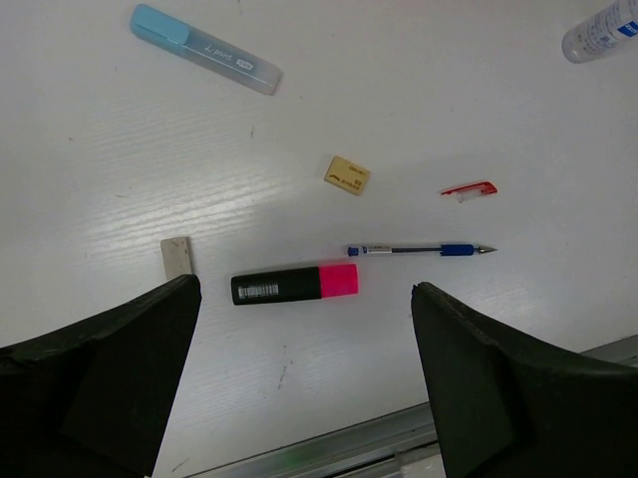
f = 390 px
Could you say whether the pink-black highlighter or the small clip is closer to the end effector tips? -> the pink-black highlighter
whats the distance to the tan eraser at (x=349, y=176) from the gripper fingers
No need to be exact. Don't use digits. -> nineteen centimetres
